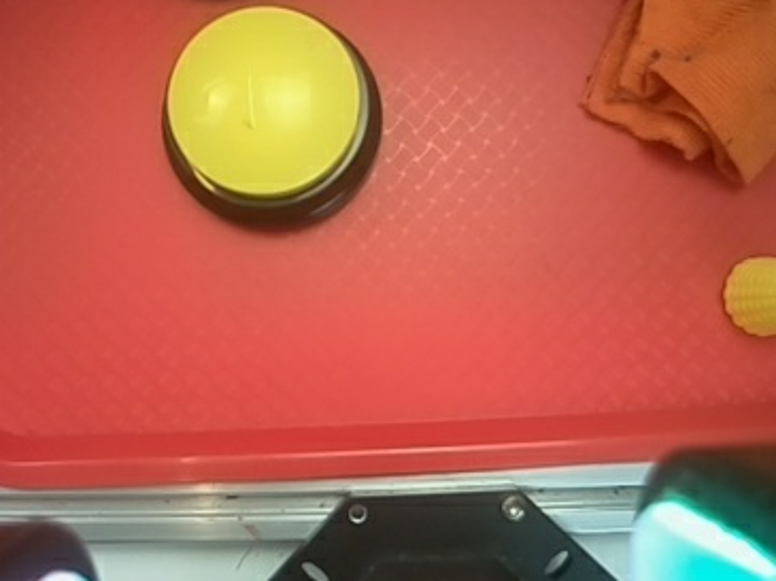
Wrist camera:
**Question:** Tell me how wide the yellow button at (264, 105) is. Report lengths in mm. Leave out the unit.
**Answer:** 80

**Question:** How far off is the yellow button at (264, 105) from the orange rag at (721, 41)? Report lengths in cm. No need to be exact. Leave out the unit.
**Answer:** 18

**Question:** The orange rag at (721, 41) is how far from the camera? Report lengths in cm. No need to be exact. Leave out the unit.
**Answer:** 26

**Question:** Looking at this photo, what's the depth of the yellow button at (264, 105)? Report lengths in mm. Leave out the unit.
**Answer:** 253

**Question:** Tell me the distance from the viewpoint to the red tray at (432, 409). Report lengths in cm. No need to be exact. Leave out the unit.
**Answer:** 29

